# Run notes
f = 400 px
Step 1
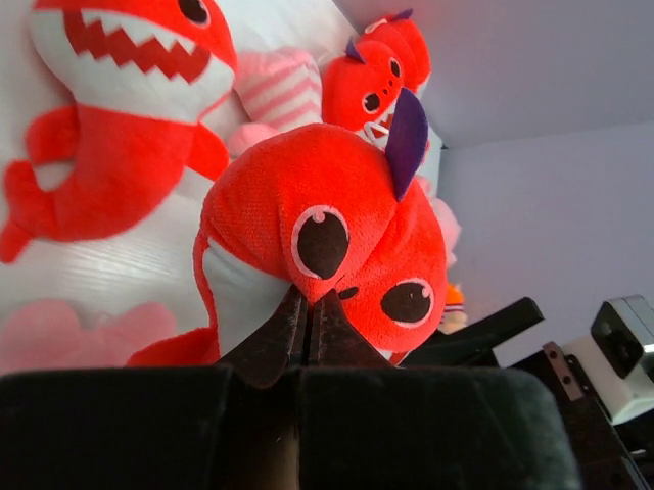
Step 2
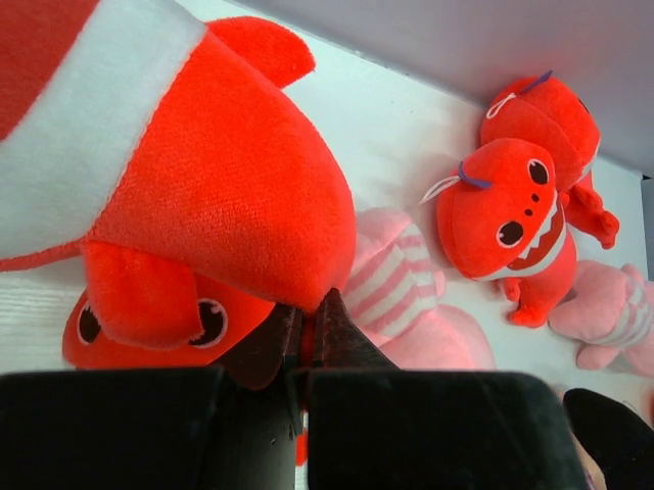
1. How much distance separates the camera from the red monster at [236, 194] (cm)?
Along the camera's viewing axis, the red monster at [236, 194] is 10.8 cm out.
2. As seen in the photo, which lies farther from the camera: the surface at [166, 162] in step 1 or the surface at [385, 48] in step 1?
Of the surface at [166, 162] in step 1 and the surface at [385, 48] in step 1, the one sitting further away is the surface at [385, 48] in step 1.
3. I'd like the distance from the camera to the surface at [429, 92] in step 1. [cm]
The surface at [429, 92] in step 1 sits 71.7 cm from the camera.
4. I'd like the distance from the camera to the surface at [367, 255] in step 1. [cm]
The surface at [367, 255] in step 1 appears at a camera distance of 14.6 cm.
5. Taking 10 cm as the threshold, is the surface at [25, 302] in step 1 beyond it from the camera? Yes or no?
Yes
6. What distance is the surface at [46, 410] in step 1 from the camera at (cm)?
The camera is separated from the surface at [46, 410] in step 1 by 3.2 cm.
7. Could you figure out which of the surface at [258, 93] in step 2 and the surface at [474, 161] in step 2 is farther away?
Checking the surface at [258, 93] in step 2 against the surface at [474, 161] in step 2, the farther from the camera turns out to be the surface at [474, 161] in step 2.
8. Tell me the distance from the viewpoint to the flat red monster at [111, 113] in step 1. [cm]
The flat red monster at [111, 113] in step 1 sits 24.0 cm from the camera.
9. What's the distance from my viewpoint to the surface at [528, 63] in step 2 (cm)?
The surface at [528, 63] in step 2 sits 37.7 cm from the camera.
